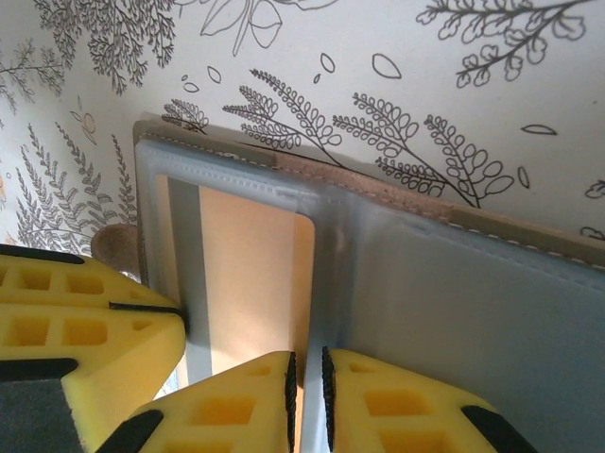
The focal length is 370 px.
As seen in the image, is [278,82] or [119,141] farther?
[119,141]

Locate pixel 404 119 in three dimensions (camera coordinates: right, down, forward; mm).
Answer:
(19, -21, 72)

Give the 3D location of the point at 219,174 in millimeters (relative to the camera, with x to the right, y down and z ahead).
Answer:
(-21, -13, 93)

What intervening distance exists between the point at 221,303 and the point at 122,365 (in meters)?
0.029

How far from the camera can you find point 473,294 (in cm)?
6.6

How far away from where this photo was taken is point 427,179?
7.2cm

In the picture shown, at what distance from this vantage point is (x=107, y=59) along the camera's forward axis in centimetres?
12.1

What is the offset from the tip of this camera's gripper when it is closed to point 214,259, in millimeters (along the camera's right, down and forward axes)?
(-26, -26, 9)

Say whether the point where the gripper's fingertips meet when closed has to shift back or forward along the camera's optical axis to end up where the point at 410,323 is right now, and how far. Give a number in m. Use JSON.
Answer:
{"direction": "back", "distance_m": 0.019}

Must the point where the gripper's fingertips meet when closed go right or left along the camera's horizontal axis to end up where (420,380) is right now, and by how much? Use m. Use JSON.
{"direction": "right", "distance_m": 0.021}

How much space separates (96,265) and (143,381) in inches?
1.65

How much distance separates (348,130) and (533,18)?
0.037 m

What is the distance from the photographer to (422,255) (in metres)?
0.070

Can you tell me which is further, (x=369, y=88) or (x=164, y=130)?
(x=164, y=130)

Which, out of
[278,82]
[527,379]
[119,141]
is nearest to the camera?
[527,379]

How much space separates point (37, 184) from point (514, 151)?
0.687 ft

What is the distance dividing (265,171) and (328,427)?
0.208 ft

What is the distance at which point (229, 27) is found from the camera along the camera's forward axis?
8.9cm

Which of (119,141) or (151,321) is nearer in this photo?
(151,321)

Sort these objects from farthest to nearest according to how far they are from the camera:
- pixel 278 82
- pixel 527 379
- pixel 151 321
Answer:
pixel 151 321 → pixel 278 82 → pixel 527 379

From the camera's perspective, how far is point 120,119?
126 millimetres

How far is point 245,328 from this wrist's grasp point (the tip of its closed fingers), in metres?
0.021

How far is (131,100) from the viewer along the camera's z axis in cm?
12.0

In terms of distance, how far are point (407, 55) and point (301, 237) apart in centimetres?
4.2

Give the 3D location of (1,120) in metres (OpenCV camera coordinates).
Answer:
(-0.156, -0.054, 0.187)

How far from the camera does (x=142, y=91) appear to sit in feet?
0.379

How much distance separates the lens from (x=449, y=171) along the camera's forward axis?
7.0 cm
